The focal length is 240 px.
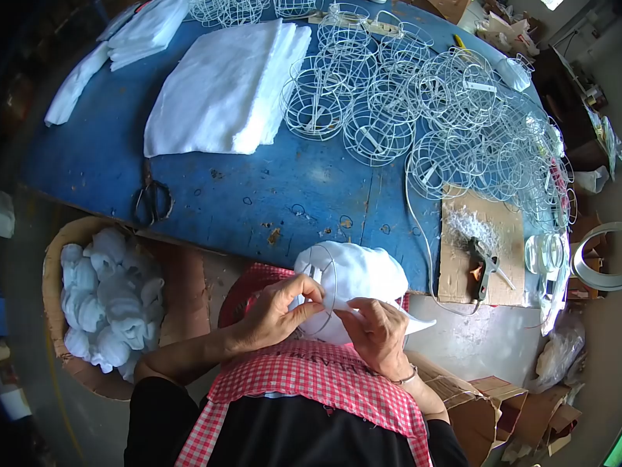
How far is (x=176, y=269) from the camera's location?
2.431ft

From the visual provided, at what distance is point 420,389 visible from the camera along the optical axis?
0.905ft

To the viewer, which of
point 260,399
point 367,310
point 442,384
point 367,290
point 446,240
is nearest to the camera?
point 260,399

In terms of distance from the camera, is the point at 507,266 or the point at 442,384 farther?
the point at 442,384

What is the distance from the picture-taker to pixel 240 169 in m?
0.446

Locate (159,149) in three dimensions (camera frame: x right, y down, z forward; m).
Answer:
(-0.310, -0.168, 0.391)

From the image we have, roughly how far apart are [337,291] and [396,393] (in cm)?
14.9

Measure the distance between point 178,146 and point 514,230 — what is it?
82.3 cm

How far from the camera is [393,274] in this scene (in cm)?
33.8

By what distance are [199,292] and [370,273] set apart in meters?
0.882

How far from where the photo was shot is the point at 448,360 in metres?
1.041

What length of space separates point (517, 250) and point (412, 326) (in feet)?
1.349

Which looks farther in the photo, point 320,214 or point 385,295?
point 320,214

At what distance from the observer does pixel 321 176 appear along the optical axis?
1.497 ft

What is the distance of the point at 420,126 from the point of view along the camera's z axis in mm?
495

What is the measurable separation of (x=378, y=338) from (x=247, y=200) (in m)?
0.330

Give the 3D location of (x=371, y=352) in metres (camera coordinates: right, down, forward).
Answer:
(0.067, 0.137, 0.245)

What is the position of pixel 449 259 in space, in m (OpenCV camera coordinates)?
(0.290, 0.055, 0.440)

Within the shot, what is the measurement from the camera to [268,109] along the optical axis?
0.436m

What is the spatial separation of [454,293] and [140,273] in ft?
3.170

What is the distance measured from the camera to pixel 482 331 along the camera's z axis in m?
1.063

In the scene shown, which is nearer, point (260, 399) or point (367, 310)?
point (260, 399)

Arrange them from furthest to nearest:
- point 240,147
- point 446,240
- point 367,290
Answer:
point 446,240, point 240,147, point 367,290
